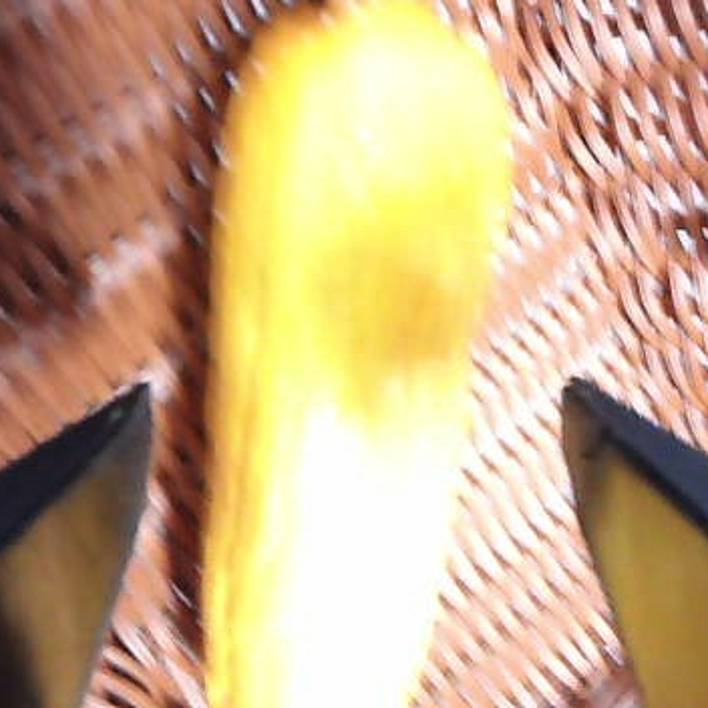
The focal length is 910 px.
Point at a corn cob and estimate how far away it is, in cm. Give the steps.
Position in the image: (344, 348)
Opposite edges: (211, 341), (470, 354)
Size in the image = √((470 − 211)² + (354 − 341)²) = 259 px
True size ≈ 5.3 cm
Depth = focal length × true size ÷ size in the image = 910 × 5.3 ÷ 259 = 18.6 cm
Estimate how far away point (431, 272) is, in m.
0.176
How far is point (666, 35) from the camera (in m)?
0.192
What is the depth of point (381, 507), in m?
0.182
